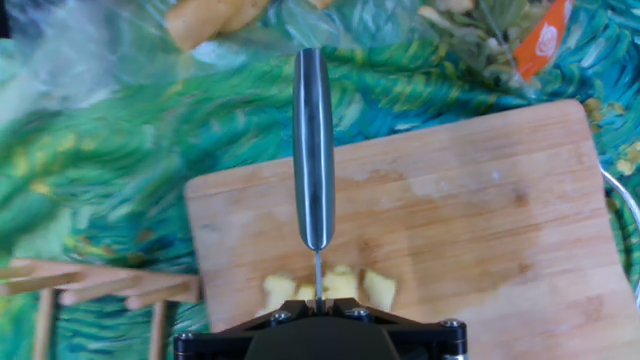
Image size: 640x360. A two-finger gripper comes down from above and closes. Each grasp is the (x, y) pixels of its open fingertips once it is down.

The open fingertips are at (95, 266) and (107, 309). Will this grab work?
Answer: Yes

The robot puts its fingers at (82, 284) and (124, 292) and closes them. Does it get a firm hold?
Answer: No

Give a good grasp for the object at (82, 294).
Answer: [[101, 266], [105, 310]]

